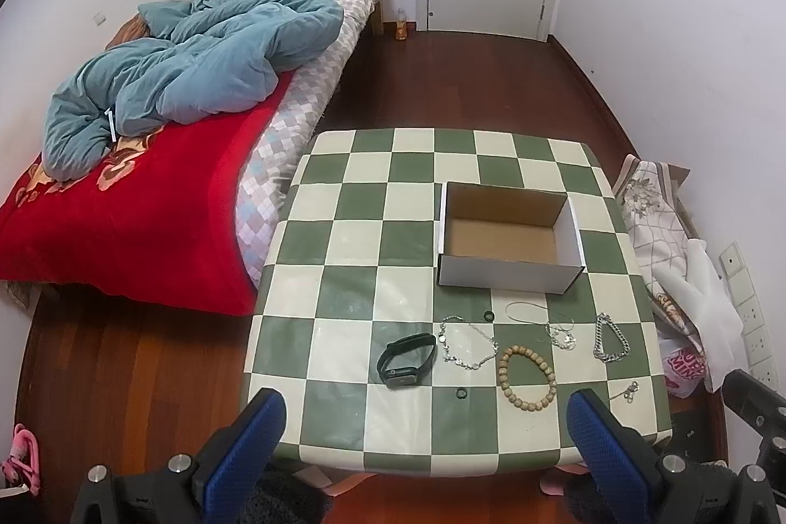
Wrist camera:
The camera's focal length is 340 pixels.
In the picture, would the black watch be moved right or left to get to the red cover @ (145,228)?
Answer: left
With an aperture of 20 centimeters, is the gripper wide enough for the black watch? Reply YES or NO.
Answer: YES
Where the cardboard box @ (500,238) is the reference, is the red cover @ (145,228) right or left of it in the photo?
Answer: left
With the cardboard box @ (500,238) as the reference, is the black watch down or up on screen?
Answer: down
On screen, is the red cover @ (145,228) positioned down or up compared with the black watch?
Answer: up
